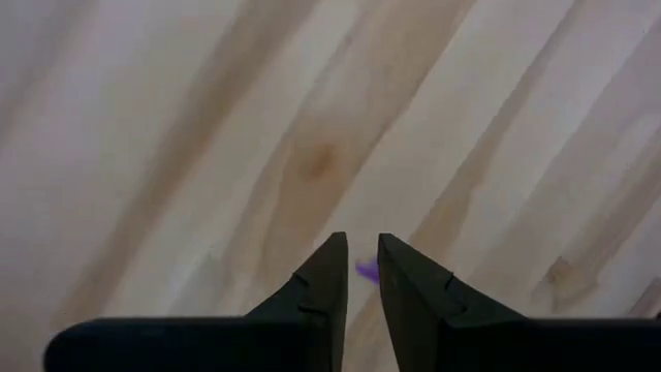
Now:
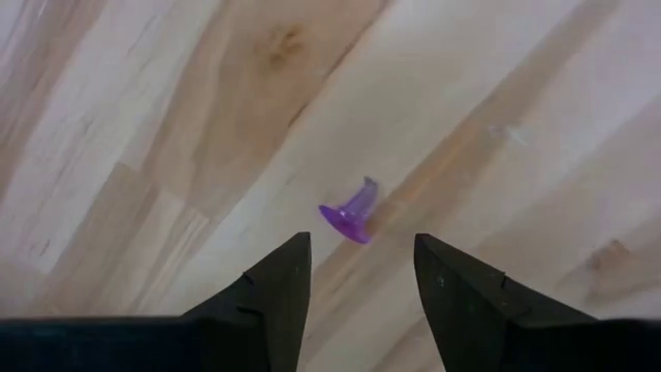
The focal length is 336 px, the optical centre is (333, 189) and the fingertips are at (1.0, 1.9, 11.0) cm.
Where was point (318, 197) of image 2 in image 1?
[354, 258]
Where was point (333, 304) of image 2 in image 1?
[369, 346]
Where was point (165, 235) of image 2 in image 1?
[239, 304]
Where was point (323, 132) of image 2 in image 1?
[352, 213]
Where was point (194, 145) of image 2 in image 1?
[261, 235]
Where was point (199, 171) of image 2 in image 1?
[265, 254]
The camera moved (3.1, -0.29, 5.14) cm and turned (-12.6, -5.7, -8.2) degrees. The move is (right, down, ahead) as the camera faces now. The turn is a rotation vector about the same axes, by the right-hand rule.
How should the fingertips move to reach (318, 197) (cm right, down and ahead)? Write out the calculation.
In image 1: (354, 258)
Lens distortion: small
Corrected for the turn = (354, 258) rotated by (12.6, 5.7, 8.2) degrees = (382, 188)
Disparity in x = 382 - 318 = 64 px
Pixels from centre = 382 - 333 = 49 px
Depth = (focal length * move right - pixels from centre * move ahead) / disparity = (336 * 3.1 - 49 * 5.14) / 64 = (1041.6 - 251.86) / 64 = 789.74 / 64 = 12.3 cm
Right of the camera = (x - centre x) * depth / focal length = (318 - 333) * 12.3 / 336 = -0.5 cm
Down from the camera = (y - centre y) * depth / focal length = (197 - 189) * 12.3 / 336 = 0.3 cm
From the fingertips = (right, down, depth) - fingertips = (-0.5, 0.3, 12.3) - (1.0, 1.9, 11.0) = (-1.5, -1.6, 1.3) cm
Between the fingers? no
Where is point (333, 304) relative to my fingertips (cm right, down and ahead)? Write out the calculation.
In image 1: (369, 346)
Lens distortion: small
Corrected for the turn = (369, 346) rotated by (12.6, 5.7, 8.2) degrees = (383, 270)
Disparity in x = 383 - 333 = 50 px
Pixels from centre = 383 - 333 = 50 px
Depth = (focal length * move right - pixels from centre * move ahead) / disparity = (336 * 3.1 - 50 * 5.14) / 50 = (1041.6 - 257) / 50 = 784.6 / 50 = 15.7 cm
Right of the camera = (x - centre x) * depth / focal length = (333 - 333) * 15.7 / 336 = 0.0 cm
Down from the camera = (y - centre y) * depth / focal length = (304 - 189) * 15.7 / 336 = 5.4 cm
From the fingertips = (right, down, depth) - fingertips = (0.0, 5.4, 15.7) - (1.0, 1.9, 11.0) = (-1.0, 3.5, 4.7) cm
Between the fingers? no
